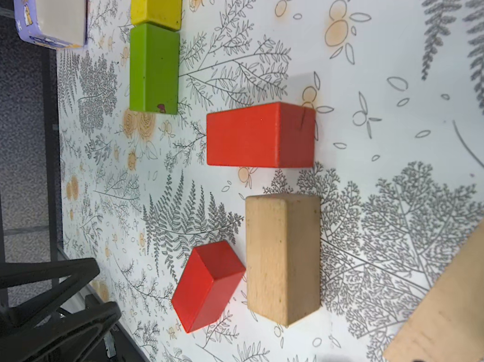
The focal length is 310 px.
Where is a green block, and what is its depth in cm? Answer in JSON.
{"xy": [153, 41], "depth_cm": 24.2}
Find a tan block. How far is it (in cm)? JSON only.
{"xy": [280, 215], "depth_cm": 15.0}
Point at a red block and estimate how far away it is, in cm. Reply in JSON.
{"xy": [261, 136], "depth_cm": 15.5}
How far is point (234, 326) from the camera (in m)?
0.230
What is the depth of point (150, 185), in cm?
31.1
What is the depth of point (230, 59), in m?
0.212
